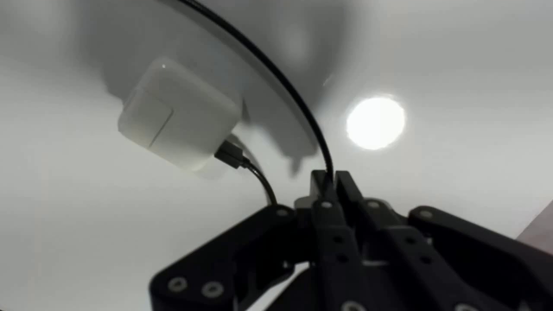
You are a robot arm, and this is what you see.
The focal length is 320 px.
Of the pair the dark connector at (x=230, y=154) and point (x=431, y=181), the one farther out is point (x=431, y=181).
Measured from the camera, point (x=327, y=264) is 3.4 inches away.
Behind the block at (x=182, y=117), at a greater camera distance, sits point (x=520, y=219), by 4.0 inches.
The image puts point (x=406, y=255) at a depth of 3.6 inches.
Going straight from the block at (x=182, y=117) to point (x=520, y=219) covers 10.3 inches.
